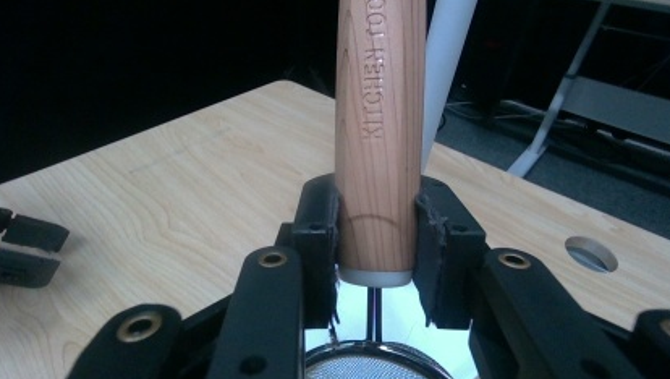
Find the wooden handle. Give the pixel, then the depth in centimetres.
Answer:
(x=377, y=133), 8.9 cm
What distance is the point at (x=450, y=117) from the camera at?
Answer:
182.7 cm
